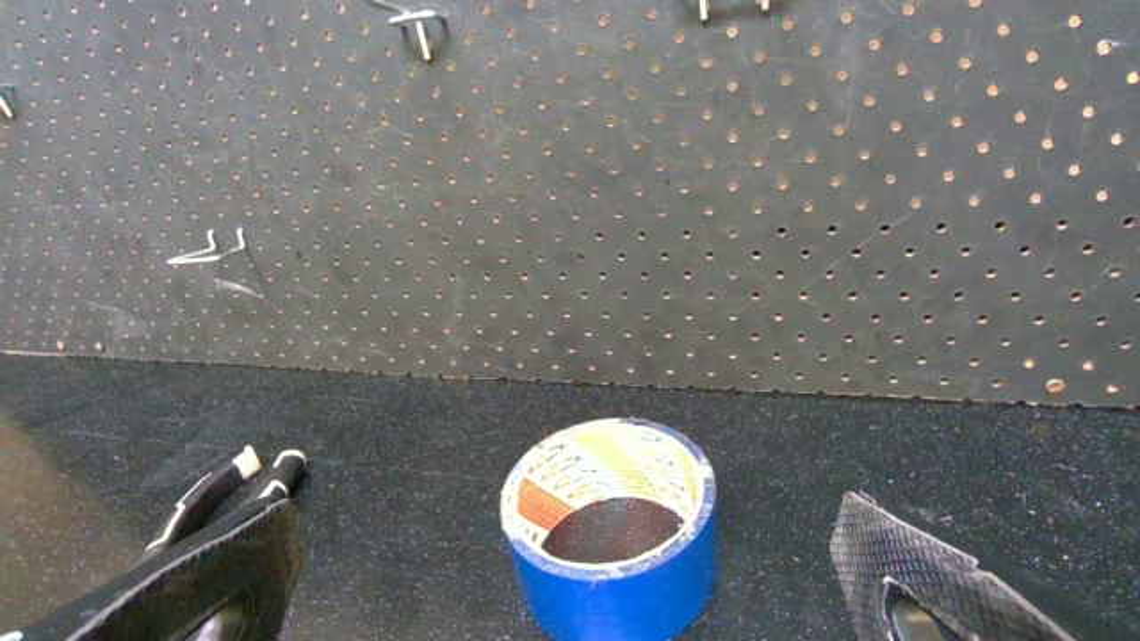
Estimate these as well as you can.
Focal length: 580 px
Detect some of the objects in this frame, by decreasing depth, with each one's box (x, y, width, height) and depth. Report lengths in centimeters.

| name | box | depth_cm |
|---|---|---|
| black pegboard | [0, 0, 1140, 406] | 29.1 |
| blue tape roll | [502, 418, 216, 223] | 21.2 |

